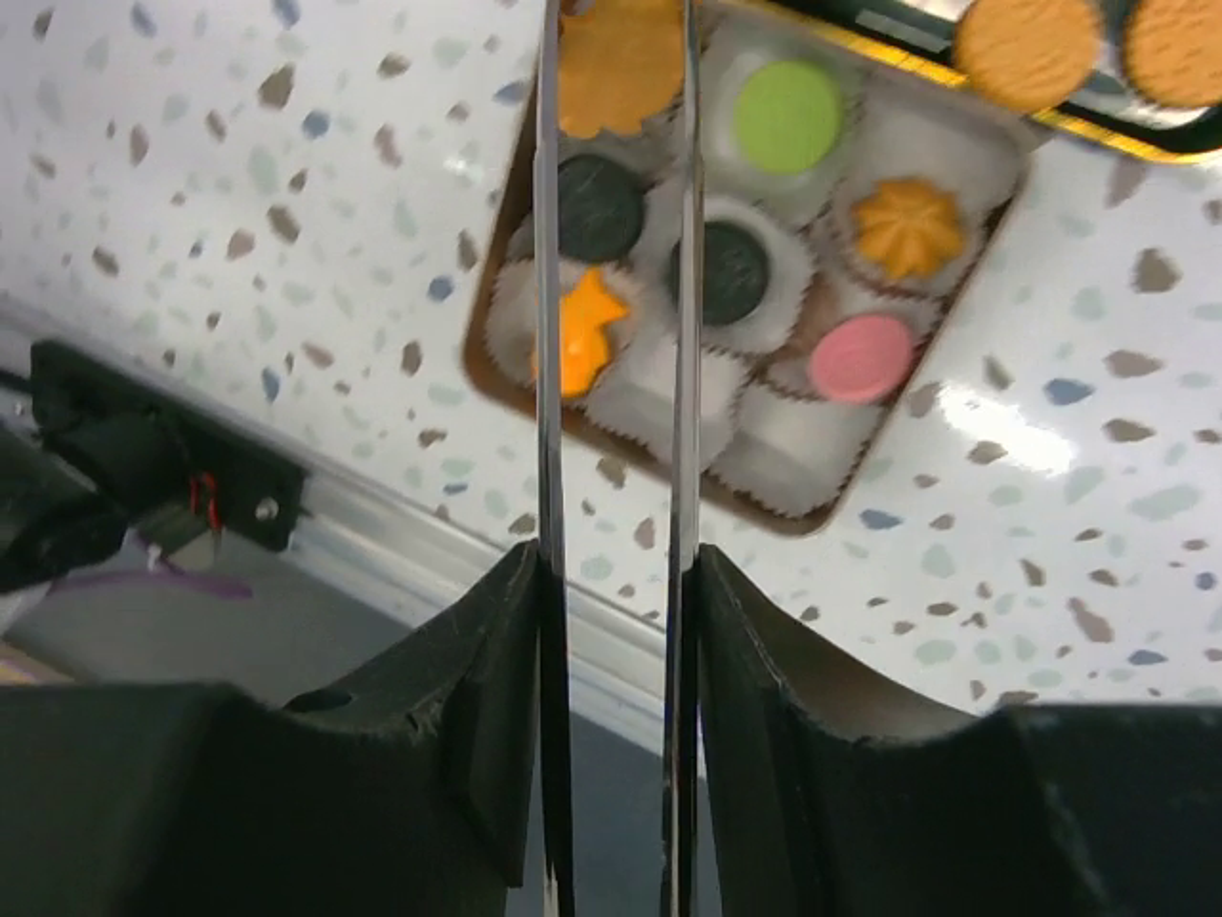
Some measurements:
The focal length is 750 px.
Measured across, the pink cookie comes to 4 cm.
